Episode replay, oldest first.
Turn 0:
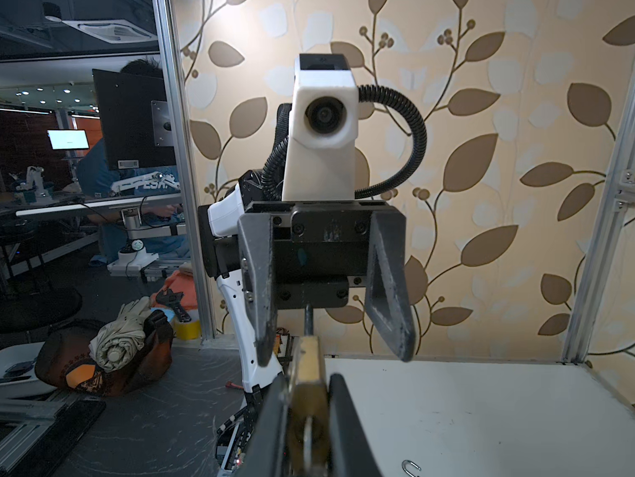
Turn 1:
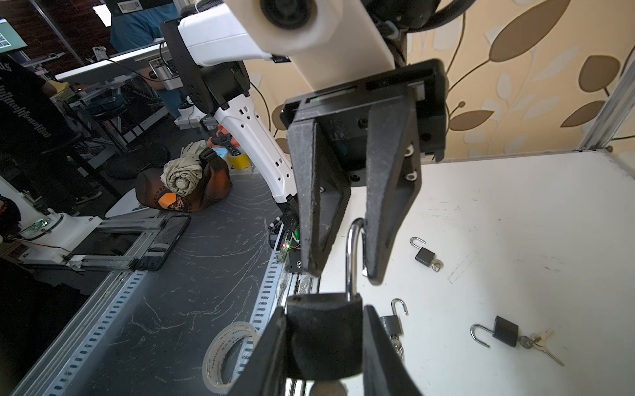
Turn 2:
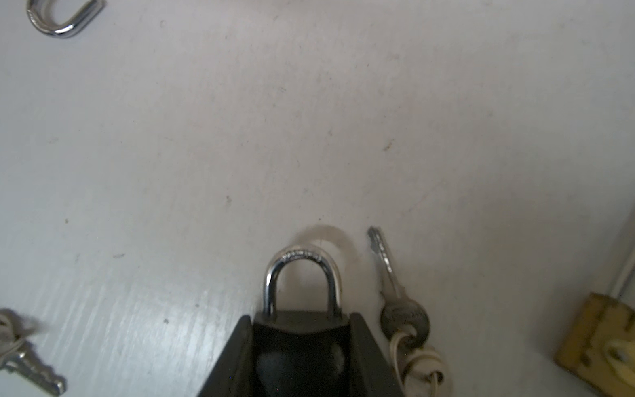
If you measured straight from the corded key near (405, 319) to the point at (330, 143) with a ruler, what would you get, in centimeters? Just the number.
6.6
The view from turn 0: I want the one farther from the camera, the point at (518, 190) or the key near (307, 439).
point at (518, 190)
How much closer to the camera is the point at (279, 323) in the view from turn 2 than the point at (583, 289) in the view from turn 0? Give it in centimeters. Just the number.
65.8
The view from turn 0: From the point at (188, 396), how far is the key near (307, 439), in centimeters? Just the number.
71.3
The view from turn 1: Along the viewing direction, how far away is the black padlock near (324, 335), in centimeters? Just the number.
8.6
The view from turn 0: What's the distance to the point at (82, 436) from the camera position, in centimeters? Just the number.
56.5
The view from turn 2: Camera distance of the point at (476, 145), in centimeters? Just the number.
10.7
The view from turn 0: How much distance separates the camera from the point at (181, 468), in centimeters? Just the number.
51.3
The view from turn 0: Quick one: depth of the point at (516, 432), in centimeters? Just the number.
58.0
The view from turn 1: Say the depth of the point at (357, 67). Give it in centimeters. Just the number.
11.8
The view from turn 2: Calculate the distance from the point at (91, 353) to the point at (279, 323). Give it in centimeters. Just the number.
7.7
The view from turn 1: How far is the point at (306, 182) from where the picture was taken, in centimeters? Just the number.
11.9
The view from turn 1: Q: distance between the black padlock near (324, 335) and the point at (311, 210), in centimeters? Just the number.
5.2
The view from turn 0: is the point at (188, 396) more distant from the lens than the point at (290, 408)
yes
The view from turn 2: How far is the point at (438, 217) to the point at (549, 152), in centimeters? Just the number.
4.8
